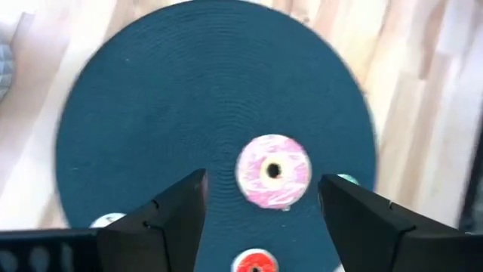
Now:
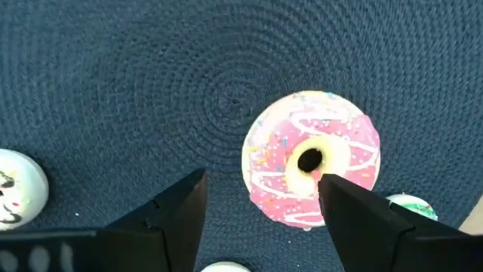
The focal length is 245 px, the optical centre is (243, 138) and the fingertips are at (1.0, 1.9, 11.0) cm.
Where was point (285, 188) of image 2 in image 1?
[263, 186]
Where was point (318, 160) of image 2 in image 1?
[278, 169]
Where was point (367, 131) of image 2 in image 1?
[294, 145]
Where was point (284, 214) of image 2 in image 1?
[268, 201]
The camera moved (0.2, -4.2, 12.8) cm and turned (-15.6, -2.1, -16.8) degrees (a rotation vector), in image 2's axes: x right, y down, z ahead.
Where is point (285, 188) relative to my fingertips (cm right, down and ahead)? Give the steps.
In image 1: (263, 186)
Lens distortion: small
Without the rotation = (263, 186) rotated by (15.6, 2.1, 16.8) degrees = (267, 125)
Shift in y = 125 − 188 = -63 px
Pixels from centre = 125 − 138 = -13 px
Depth = (focal length × move down − pixels from centre × move ahead) ÷ shift = (245 × (-4.2) − (-13) × 12.8) ÷ (-63) = (-1029 − (-166.4)) ÷ (-63) = -862.6 ÷ (-63) = 13.7 cm
Right of the camera = (x − centre x) × depth ÷ focal length = (285 − 243) × 13.7 ÷ 245 = 2.3 cm
Down from the camera = (y − centre y) × depth ÷ focal length = (188 − 138) × 13.7 ÷ 245 = 2.8 cm
Offset = (right, down, depth) − fingertips = (2.3, 2.8, 13.7) − (1.0, 1.9, 11.0) = (1.3, 0.9, 2.7) cm
If I closed now, would that point be between the fingertips? no
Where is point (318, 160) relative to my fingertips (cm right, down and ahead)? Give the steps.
In image 1: (278, 169)
Lens distortion: small
Without the rotation = (278, 169) rotated by (15.6, 2.1, 16.8) degrees = (286, 113)
Shift in y = 113 − 160 = -47 px
Pixels from centre = 113 − 138 = -25 px
Depth = (focal length × move down − pixels from centre × move ahead) ÷ shift = (245 × (-4.2) − (-25) × 12.8) ÷ (-47) = (-1029 − (-320)) ÷ (-47) = -709 ÷ (-47) = 15.1 cm
Right of the camera = (x − centre x) × depth ÷ focal length = (318 − 243) × 15.1 ÷ 245 = 4.6 cm
Down from the camera = (y − centre y) × depth ÷ focal length = (160 − 138) × 15.1 ÷ 245 = 1.4 cm
Offset = (right, down, depth) − fingertips = (4.6, 1.4, 15.1) − (1.0, 1.9, 11.0) = (3.6, -0.5, 4.1) cm
If I closed now, would that point be between the fingertips? no
